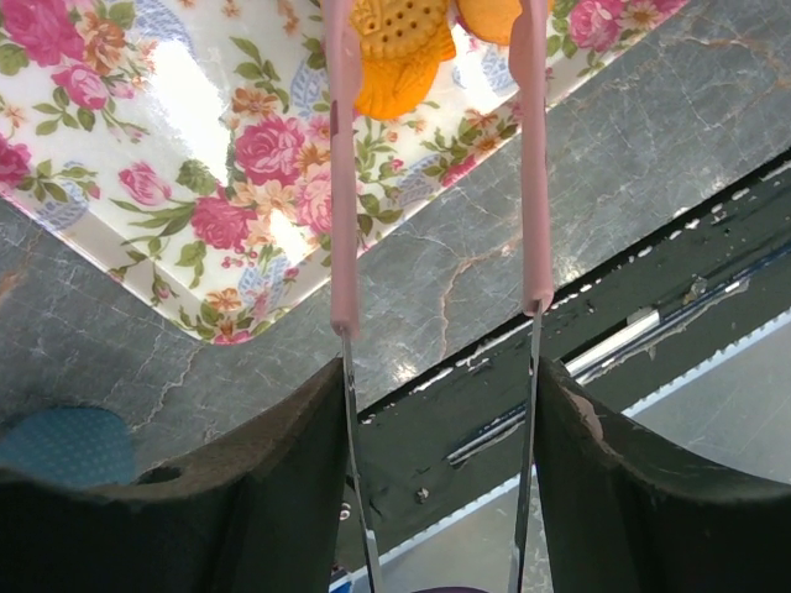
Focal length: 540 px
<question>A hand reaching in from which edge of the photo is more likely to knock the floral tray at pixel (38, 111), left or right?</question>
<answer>Left.</answer>
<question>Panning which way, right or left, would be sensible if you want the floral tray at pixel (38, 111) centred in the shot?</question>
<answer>Left.</answer>
